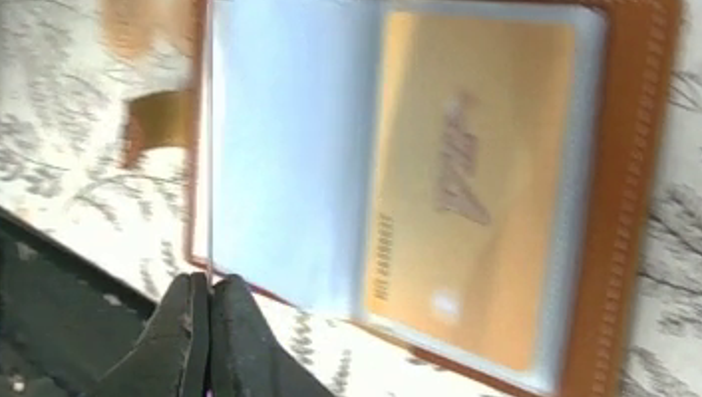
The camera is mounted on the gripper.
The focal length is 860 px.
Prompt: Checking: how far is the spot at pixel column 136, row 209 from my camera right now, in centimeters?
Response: 34.4 centimeters

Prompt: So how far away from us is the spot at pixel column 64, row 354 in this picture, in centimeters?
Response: 40.0 centimeters

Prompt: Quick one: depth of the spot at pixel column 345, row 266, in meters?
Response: 0.257 meters

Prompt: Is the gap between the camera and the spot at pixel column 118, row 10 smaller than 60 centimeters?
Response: Yes

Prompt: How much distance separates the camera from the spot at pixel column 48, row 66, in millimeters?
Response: 373 millimeters

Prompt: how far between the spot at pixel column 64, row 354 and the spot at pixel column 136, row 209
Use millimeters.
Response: 103 millimeters

